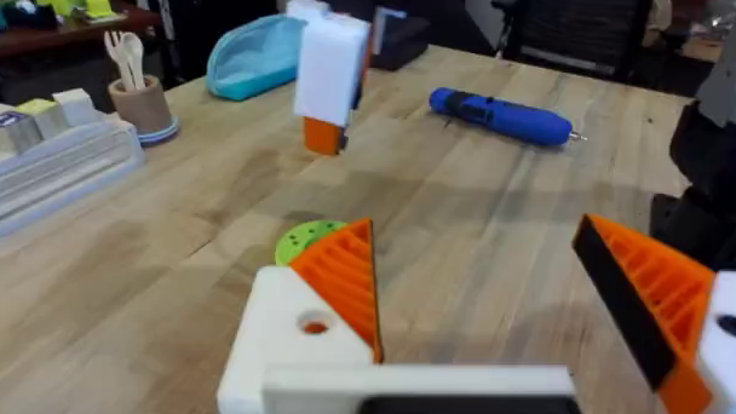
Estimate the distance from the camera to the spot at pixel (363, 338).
4.1 inches.
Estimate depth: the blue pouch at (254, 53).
27.1 inches.
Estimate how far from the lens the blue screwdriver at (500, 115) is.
24.1 inches.
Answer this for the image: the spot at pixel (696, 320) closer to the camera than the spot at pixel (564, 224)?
Yes.
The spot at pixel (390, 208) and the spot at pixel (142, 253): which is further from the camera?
The spot at pixel (390, 208).
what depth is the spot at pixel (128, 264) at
15.6 inches.
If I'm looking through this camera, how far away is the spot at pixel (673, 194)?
20.9 inches.
